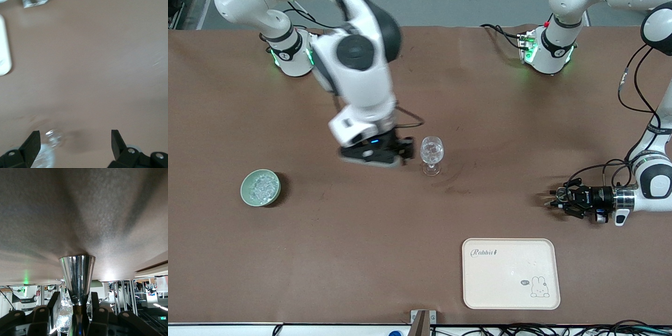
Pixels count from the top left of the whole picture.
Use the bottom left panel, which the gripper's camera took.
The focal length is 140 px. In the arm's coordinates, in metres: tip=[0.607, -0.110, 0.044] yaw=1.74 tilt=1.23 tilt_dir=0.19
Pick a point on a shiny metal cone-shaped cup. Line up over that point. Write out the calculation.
Shiny metal cone-shaped cup: pixel (77, 277)
Where the gripper would land: (72, 263)
Gap right in the image ≈ 0.008 m
Gap up in the image ≈ 0.038 m, ignoring height (the point only appears below the landing spot because of the viewpoint)
Image right, in the arm's axes = (cos(yaw), sin(yaw)) = (cos(1.74), sin(1.74)) = (-0.168, 0.986)
Image up, in the arm's axes = (-sin(yaw), cos(yaw)) = (-0.986, -0.168)
Move = gap right × image right + gap up × image up = 0.008 × (-0.168, 0.986) + 0.038 × (-0.986, -0.168) = (-0.039, 0.002) m
Target = tip + move = (0.607, -0.110) + (-0.039, 0.002) = (0.568, -0.108) m
Distance to move = √((-0.039)² + 0.002²) = 0.039 m
Lined up to begin with (within 0.02 m)? 0.039 ≥ 0.02, so no
